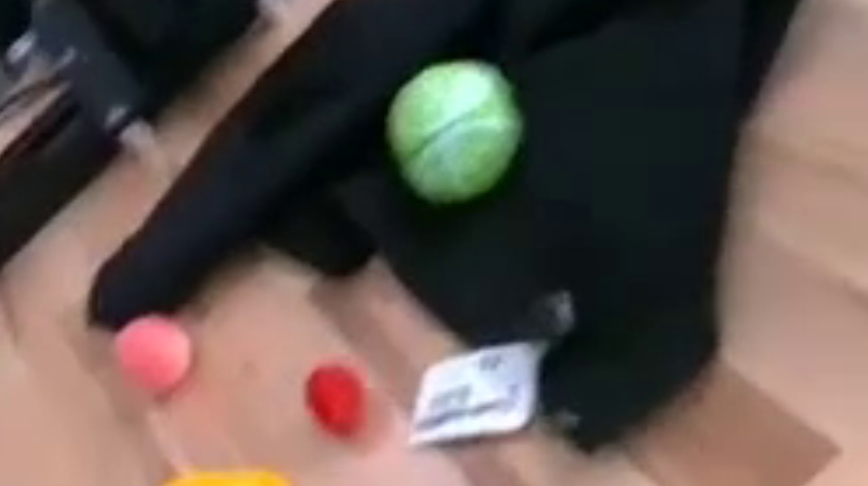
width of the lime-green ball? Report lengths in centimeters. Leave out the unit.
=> 5.4
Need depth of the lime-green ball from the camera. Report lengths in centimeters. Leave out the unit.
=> 43.7
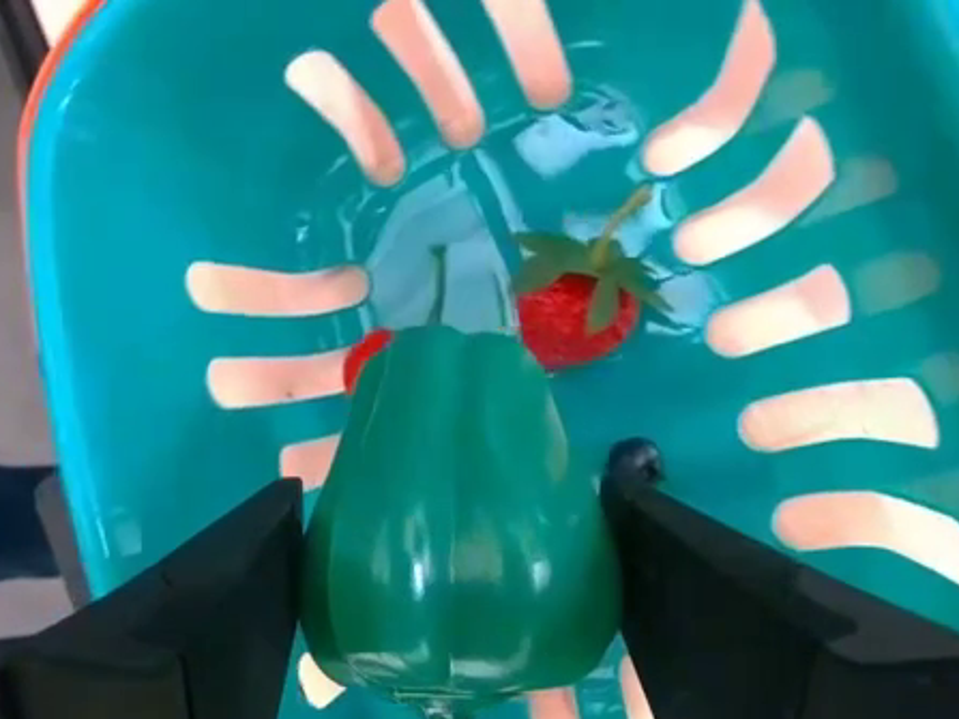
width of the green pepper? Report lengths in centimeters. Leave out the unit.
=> 4.1
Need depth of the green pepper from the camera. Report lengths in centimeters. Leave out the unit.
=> 8.6
